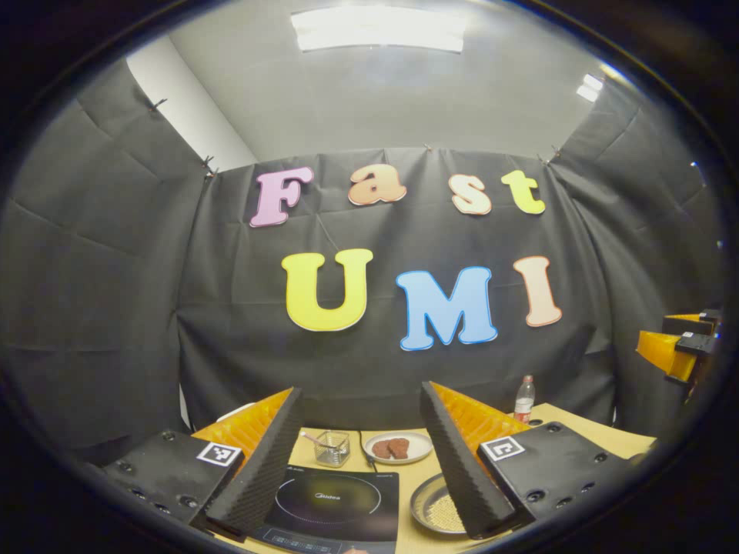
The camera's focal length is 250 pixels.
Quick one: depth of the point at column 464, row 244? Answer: 98.4 cm.
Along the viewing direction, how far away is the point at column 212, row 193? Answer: 110.7 cm.
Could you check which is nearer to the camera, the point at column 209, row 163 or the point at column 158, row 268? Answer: The point at column 158, row 268.
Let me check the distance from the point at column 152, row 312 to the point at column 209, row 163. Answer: 112.9 cm.
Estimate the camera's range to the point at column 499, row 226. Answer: 100.5 cm.
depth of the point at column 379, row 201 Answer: 105.0 cm.
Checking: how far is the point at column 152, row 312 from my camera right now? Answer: 69.5 cm.
